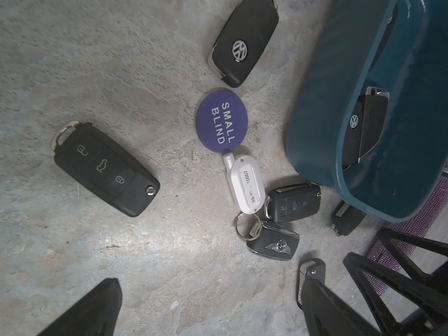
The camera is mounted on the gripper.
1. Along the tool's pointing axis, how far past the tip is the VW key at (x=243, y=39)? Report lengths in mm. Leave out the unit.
106
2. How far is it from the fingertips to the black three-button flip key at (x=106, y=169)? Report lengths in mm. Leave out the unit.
90
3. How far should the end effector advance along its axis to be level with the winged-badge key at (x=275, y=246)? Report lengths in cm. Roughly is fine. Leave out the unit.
8
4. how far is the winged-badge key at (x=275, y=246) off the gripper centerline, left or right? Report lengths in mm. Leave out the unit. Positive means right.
63
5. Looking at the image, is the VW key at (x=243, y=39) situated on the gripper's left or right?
right
